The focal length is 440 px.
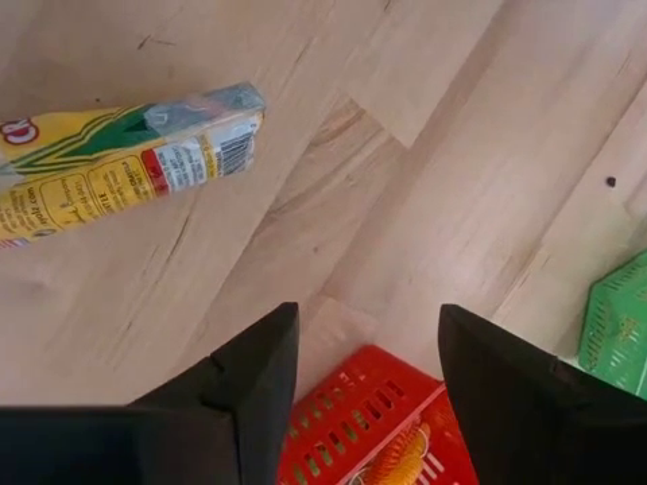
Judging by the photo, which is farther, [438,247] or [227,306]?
[438,247]

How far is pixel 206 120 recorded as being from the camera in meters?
0.123

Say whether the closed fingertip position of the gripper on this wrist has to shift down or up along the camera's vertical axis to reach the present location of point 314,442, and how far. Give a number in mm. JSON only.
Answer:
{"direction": "down", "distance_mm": 74}

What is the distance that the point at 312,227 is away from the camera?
0.631 feet

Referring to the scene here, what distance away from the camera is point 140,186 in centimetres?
12.1

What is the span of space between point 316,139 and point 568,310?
277 mm

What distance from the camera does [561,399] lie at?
0.061 m

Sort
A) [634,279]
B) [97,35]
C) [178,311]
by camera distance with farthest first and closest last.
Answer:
1. [634,279]
2. [178,311]
3. [97,35]

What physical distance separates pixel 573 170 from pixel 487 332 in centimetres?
23.4

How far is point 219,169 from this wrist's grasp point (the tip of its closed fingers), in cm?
6.6

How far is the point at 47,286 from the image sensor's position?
149 millimetres

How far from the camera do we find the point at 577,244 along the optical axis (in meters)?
0.311

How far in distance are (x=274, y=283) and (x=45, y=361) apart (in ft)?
0.293

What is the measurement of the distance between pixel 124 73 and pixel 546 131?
21.9cm

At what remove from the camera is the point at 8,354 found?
0.152 metres

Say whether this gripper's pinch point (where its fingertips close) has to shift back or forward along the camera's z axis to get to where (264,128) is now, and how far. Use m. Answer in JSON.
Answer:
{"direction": "forward", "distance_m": 0.057}

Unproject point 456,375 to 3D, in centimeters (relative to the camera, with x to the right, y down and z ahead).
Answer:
(2.9, 2.9, 9.3)

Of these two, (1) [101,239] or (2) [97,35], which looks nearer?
(2) [97,35]

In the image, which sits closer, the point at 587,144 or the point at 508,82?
the point at 508,82

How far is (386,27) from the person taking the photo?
0.174m

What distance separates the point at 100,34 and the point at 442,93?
0.457 feet

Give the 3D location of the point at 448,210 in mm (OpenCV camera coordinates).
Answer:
(66, -17, 231)

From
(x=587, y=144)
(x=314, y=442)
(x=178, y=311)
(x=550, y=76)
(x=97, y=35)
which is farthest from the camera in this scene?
(x=587, y=144)

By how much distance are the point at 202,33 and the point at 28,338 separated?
4.70 inches

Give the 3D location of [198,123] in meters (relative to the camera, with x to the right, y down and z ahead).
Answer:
(-0.034, -0.033, 0.122)

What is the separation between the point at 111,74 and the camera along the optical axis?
0.445 ft

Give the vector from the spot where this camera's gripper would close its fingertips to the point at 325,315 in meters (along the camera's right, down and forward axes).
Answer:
(-0.013, 0.017, 0.107)
